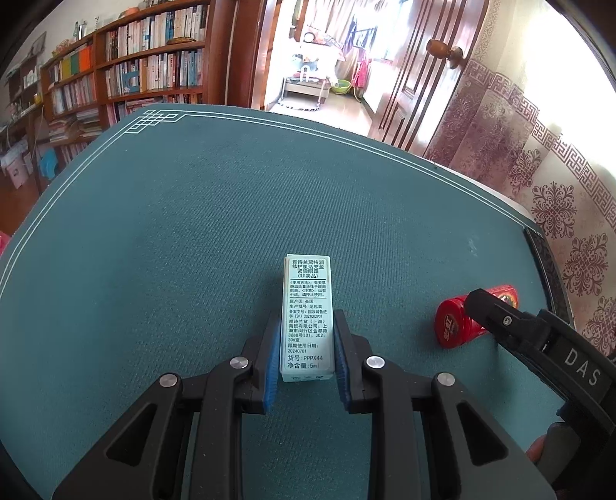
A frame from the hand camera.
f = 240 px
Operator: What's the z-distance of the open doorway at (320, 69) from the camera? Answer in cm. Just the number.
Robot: 216.1
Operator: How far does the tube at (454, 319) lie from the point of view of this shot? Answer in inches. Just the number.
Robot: 5.0
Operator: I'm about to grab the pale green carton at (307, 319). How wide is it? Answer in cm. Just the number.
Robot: 2.5
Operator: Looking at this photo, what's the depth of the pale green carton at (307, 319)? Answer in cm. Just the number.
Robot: 10.9
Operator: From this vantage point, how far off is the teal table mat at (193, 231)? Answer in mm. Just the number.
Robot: 154
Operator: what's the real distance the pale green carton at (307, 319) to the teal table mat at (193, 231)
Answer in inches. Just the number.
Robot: 4.1
